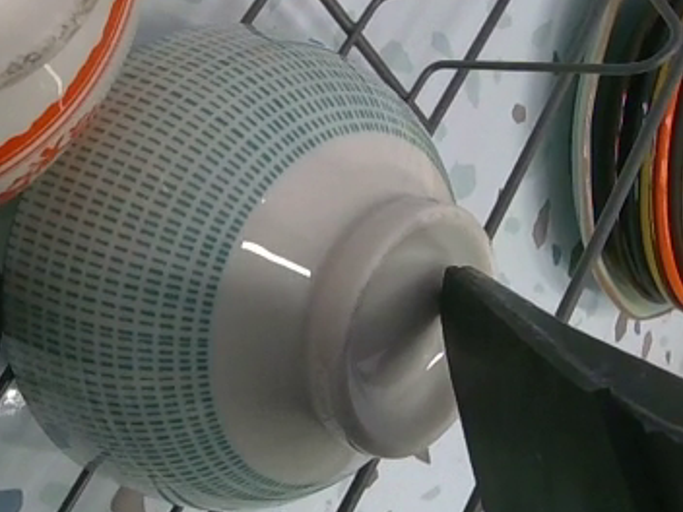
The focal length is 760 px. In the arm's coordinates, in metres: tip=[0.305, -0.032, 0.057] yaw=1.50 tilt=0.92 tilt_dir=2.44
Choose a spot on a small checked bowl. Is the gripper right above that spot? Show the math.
Small checked bowl: pixel (181, 268)
Going straight down, the gripper lands at: (218, 284)
Offset right in the image ≈ -0.019 m
Offset up in the image ≈ 0.011 m
Image right, in the arm's axes = (cos(yaw), sin(yaw)) = (cos(1.50), sin(1.50)) = (0.071, 0.997)
Image up, in the arm's axes = (-sin(yaw), cos(yaw)) = (-0.997, 0.071)
Move = offset right × image right + offset up × image up = -0.019 × (0.071, 0.997) + 0.011 × (-0.997, 0.071) = (-0.012, -0.018) m
Goal = tip + move = (0.305, -0.032) + (-0.012, -0.018) = (0.293, -0.050) m
Distance to move = √((-0.012)² + (-0.018)²) = 0.022 m
Lined up (within 0.02 m)? 0.022 ≥ 0.02, so no
